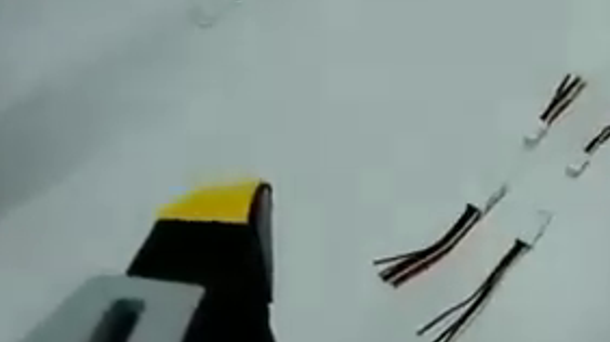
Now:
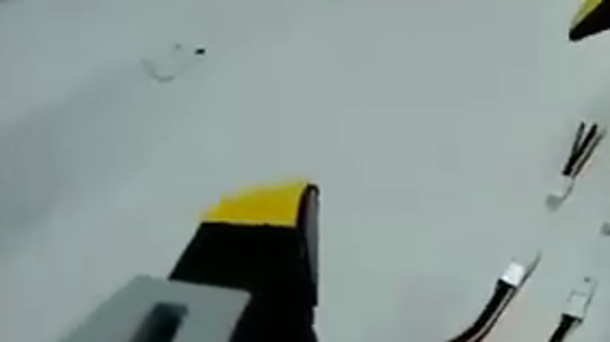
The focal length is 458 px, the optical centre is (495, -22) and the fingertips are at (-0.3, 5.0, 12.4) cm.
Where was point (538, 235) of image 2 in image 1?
[509, 170]
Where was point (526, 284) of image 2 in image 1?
[491, 211]
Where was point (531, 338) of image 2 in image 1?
[486, 257]
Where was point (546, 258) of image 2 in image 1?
[512, 191]
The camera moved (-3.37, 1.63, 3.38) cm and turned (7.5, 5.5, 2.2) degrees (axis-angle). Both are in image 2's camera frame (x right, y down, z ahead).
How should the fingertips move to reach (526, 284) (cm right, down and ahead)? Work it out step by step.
In image 1: (491, 211)
Lens distortion: too large to triangulate
Depth by eye ≈ 18.7 cm
Right of the camera ≈ 1.5 cm
Down from the camera ≈ 14.9 cm
From the fingertips = (right, down, depth) - fingertips = (1.5, 14.9, 18.7) - (-0.3, 5.0, 12.4) = (1.8, 9.9, 6.3) cm
Between the fingers? no
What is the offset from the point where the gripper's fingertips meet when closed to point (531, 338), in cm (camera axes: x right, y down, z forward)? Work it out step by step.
In image 1: (486, 257)
Lens distortion: too large to triangulate
Depth by eye ≈ 15.6 cm
Right of the camera ≈ 1.6 cm
Down from the camera ≈ 15.9 cm
From the fingertips = (right, down, depth) - fingertips = (1.6, 15.9, 15.6) - (-0.3, 5.0, 12.4) = (1.9, 10.9, 3.2) cm
Between the fingers? no
